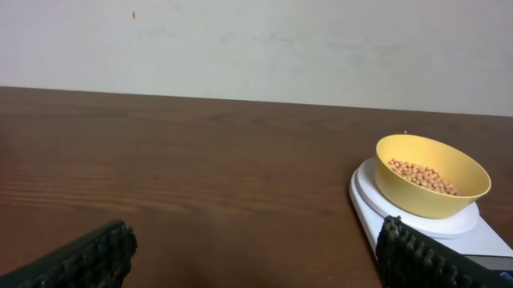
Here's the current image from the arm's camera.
can u tell if the pale yellow bowl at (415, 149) is left or right of gripper To center on the pale yellow bowl, the arm must translate right.
After going 13 cm forward, am I still short of the pale yellow bowl? Yes
The scale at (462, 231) sits on which side of the fingers, left or right? Relative to my fingers, the scale is on my right.
